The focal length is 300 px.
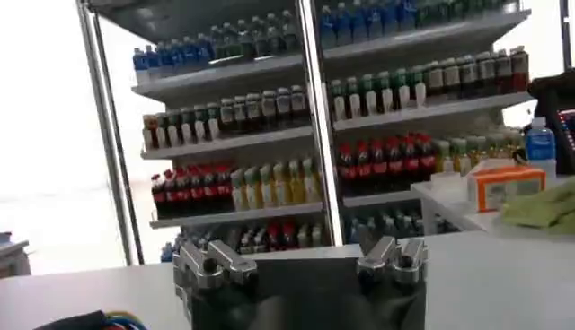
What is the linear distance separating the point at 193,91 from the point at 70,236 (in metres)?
1.731

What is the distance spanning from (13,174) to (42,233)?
1.761 feet

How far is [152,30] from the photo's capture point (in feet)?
5.409

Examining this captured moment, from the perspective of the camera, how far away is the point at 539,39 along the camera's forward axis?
1.732 metres

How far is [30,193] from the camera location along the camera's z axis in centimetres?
239.4

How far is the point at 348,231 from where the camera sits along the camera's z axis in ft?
4.680

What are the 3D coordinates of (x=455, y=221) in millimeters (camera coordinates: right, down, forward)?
(438, 136, 785)

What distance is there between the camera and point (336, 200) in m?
1.287

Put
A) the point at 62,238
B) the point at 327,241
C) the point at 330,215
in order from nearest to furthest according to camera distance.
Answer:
1. the point at 330,215
2. the point at 327,241
3. the point at 62,238

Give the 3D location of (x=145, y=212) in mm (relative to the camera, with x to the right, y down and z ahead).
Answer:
(-1102, 313, 2235)

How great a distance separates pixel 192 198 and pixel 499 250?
1.304 metres

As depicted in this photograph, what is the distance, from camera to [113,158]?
222.1 centimetres

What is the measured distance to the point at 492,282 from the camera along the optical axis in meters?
0.433

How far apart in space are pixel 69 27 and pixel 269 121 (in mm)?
1899

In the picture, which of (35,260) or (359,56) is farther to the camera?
(35,260)

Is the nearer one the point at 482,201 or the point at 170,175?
the point at 482,201

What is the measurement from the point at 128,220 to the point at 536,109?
251.0cm

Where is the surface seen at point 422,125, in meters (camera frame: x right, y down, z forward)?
(0.729, -0.252, 1.639)

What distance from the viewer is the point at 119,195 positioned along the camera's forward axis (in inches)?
88.09

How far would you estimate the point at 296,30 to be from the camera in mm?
1426

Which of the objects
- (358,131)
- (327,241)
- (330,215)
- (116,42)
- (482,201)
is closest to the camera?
(482,201)

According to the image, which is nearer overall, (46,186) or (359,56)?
(359,56)

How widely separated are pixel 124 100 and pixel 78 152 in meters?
0.580
